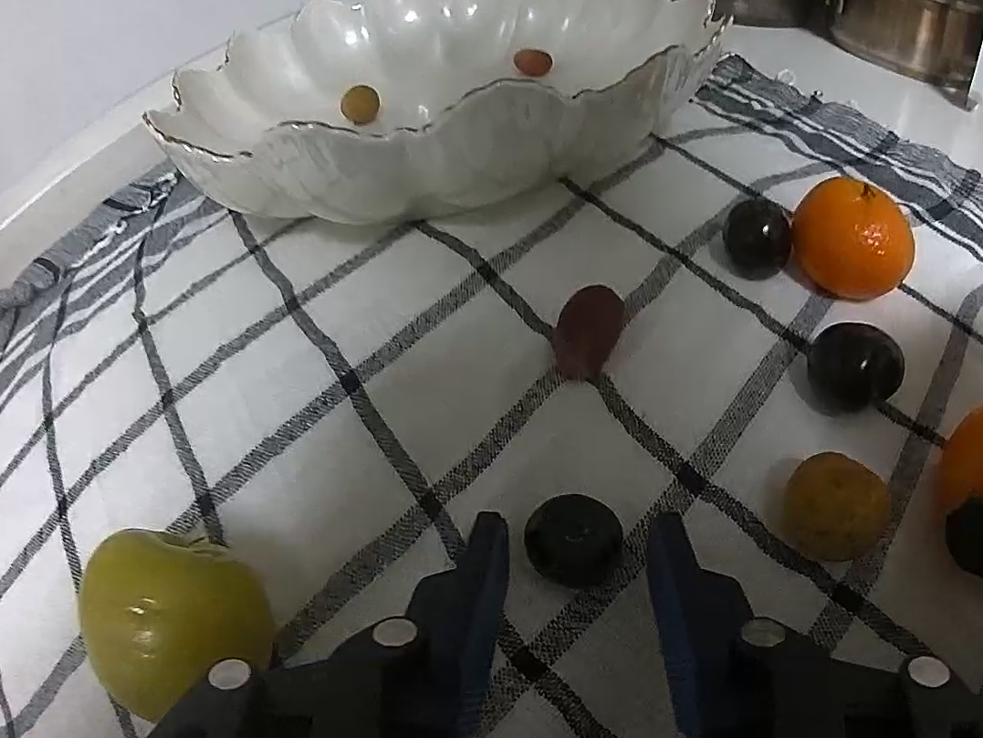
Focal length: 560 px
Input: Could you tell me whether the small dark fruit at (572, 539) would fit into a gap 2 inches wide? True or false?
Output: true
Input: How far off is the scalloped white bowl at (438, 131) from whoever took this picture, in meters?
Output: Depth: 0.146 meters.
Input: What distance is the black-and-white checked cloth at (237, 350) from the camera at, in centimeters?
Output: It's about 17.8 centimeters away.
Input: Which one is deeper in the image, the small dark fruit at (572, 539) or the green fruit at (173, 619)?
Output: the small dark fruit
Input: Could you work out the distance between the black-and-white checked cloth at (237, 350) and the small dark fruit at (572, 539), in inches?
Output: I'd say 5.6 inches.
